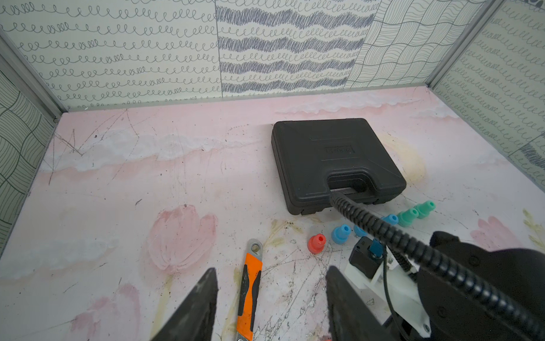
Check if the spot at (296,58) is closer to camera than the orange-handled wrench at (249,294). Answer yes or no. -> no
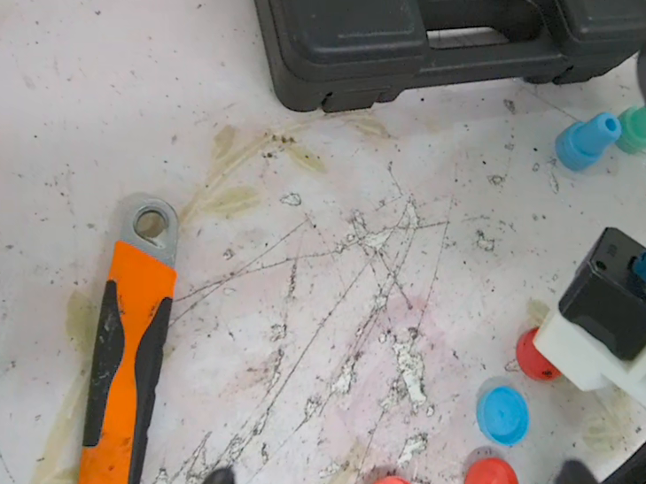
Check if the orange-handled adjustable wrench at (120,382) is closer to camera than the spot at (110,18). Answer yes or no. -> yes
